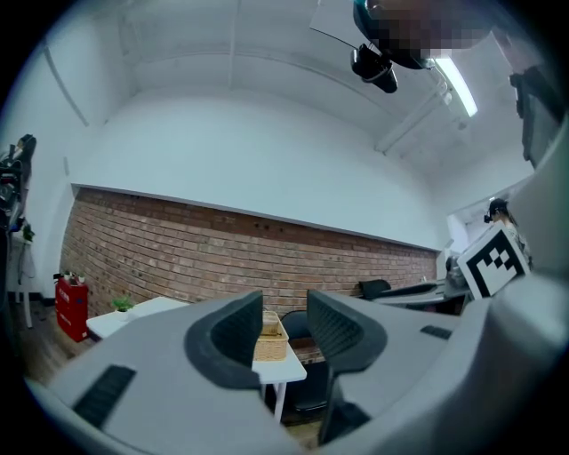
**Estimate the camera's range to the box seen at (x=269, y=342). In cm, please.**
35.6 cm

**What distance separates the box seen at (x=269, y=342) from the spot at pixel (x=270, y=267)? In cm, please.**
55.9 cm

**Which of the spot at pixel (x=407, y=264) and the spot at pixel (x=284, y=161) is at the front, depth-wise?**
The spot at pixel (x=284, y=161)

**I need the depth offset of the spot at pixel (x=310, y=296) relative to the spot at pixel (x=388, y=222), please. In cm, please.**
-108.9 cm

